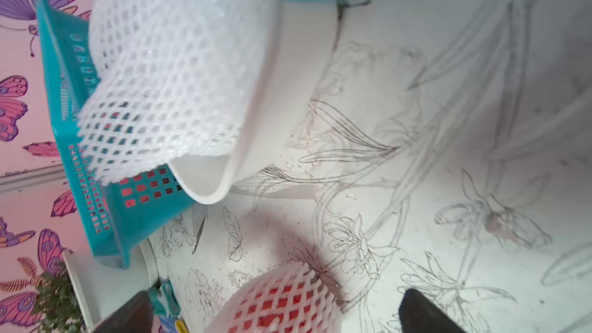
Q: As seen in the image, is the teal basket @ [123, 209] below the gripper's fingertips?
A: No.
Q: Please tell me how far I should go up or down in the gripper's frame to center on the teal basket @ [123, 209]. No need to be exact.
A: Down by 0.05 metres.
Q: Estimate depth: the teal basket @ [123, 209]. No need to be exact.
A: About 0.22 metres.
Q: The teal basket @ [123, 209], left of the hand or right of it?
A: Left.
